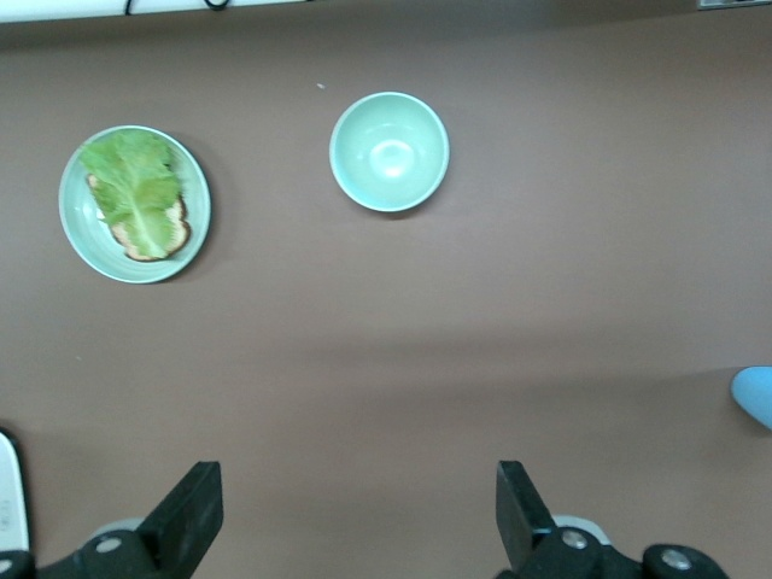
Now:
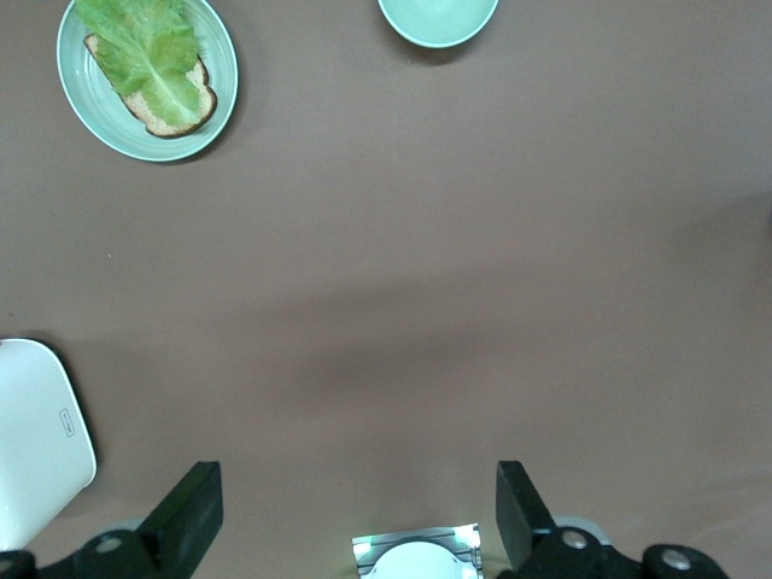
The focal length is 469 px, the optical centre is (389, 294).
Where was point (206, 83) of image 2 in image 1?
[183, 219]
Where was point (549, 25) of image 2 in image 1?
[500, 194]
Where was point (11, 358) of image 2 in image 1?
out of view
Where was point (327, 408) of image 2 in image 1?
[259, 532]
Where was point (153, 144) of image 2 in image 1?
[131, 265]
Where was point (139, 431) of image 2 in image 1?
[76, 529]
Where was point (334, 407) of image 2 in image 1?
[267, 532]
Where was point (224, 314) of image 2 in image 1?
[173, 425]
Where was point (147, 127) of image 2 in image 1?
[126, 251]
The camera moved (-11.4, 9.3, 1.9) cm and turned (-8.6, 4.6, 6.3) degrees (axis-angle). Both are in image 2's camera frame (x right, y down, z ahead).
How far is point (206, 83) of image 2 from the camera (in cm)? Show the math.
In image 1: (183, 219)
Lens distortion: small
Without the rotation = (183, 219) rotated by (8.6, -4.6, -6.3) degrees = (117, 167)
Shift in x = 117 − 206 = -89 px
Pixels from centre = 117 − 389 = -272 px
Depth = (focal length × move right − pixels from centre × move ahead) ÷ shift = (469 × (-11.4) − (-272) × 1.9) ÷ (-89) = (-5346.6 − (-516.8)) ÷ (-89) = -4829.8 ÷ (-89) = 54.3 cm
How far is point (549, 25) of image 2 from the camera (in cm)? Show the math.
In image 1: (500, 194)
Lens distortion: small
Without the rotation = (500, 194) rotated by (8.6, -4.6, -6.3) degrees = (449, 110)
Shift in x = 449 − 549 = -100 px
Pixels from centre = 449 − 389 = 60 px
Depth = (focal length × move right − pixels from centre × move ahead) ÷ shift = (469 × (-11.4) − 60 × 1.9) ÷ (-100) = (-5346.6 − 114) ÷ (-100) = -5460.6 ÷ (-100) = 54.6 cm
